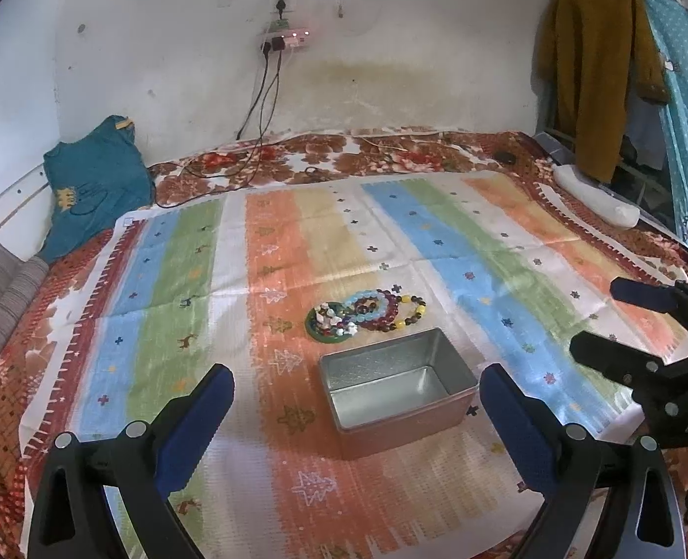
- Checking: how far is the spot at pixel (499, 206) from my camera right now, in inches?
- 29.6 inches
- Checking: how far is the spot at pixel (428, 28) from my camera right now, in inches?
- 32.7 inches
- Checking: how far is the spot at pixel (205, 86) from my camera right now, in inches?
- 32.9 inches
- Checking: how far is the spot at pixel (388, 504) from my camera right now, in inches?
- 8.8 inches
